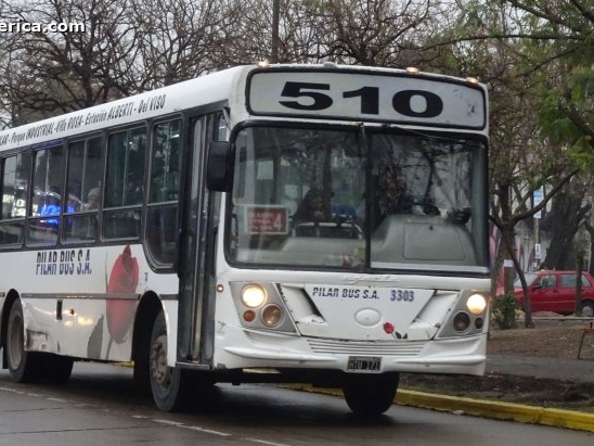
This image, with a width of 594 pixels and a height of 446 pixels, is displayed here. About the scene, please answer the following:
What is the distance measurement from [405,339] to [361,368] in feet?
1.63

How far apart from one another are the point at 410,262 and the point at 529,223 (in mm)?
61237

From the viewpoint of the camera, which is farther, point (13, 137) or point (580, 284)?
point (580, 284)

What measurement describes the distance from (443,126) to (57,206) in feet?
18.5

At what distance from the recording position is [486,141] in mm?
13202

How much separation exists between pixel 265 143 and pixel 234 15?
16.9 metres

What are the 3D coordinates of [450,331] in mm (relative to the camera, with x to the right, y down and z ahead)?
(1380, 976, 12669)

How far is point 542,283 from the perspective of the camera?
4781 centimetres

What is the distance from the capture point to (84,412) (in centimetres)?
1370

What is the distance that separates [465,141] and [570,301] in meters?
35.3

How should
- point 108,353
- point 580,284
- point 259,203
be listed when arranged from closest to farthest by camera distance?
point 259,203 < point 108,353 < point 580,284

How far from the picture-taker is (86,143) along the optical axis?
1604 cm

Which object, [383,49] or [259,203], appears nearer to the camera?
[259,203]

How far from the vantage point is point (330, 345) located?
12.3 m

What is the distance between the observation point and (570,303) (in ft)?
155

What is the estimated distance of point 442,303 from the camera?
1264cm

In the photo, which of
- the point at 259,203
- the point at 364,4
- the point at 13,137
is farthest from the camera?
the point at 364,4

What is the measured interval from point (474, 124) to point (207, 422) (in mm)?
3705

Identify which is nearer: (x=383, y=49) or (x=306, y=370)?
(x=306, y=370)

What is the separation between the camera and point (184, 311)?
43.0ft

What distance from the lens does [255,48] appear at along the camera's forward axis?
23.1 m

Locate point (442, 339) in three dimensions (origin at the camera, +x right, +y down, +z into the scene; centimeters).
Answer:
(131, 104, 1264)

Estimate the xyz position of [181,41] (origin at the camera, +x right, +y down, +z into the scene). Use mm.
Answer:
(-2360, -3702, 28655)
